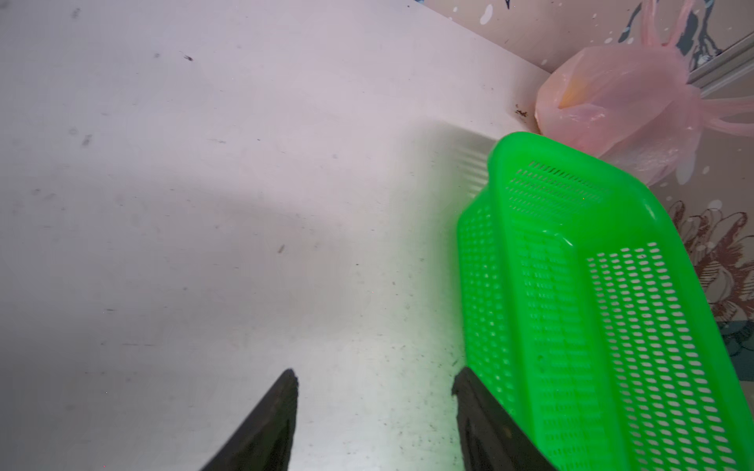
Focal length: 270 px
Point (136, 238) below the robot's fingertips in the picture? No.
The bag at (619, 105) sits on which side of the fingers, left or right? Right.
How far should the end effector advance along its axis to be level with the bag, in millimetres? Approx. 304 mm.
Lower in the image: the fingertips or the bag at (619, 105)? The fingertips.
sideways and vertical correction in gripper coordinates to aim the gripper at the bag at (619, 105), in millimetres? 316 mm to the right, 69 mm up.
